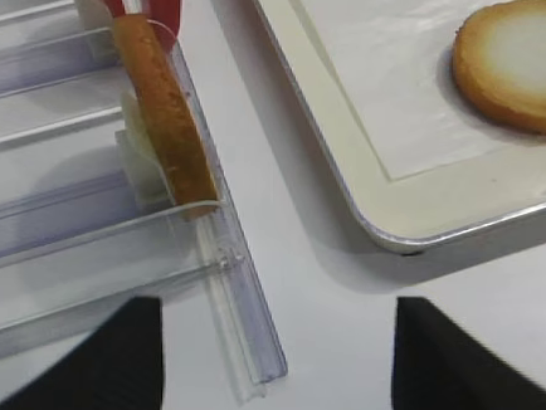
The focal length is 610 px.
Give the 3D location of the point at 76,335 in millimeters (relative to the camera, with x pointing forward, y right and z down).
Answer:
(296, -94, 62)

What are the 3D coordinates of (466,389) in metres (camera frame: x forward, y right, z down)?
(0.083, 0.026, 0.025)

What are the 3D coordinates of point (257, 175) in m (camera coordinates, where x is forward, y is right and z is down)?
(0.341, -0.009, -0.016)

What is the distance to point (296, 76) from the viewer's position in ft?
1.245

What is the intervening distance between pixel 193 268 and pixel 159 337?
0.646ft

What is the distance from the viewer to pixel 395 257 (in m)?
0.310

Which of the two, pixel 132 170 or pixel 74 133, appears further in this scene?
pixel 74 133

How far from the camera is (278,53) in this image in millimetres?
366

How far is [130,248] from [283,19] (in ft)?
0.609

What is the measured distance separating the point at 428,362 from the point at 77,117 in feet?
1.039

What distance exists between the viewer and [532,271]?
302mm

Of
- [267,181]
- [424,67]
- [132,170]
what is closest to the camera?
[132,170]

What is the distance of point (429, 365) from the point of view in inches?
3.79

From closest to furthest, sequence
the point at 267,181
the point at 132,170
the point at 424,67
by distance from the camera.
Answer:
the point at 132,170 → the point at 267,181 → the point at 424,67

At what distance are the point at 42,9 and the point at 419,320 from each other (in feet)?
1.302

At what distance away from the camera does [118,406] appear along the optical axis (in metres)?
0.092

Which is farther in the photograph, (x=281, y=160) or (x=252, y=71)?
(x=252, y=71)

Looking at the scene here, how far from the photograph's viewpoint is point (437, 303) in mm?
296

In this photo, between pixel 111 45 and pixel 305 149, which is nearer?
pixel 305 149

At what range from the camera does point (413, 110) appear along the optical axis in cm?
35.9

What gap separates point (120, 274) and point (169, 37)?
13.7 cm

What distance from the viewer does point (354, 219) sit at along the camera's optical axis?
1.061 feet

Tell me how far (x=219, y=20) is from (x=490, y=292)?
244mm
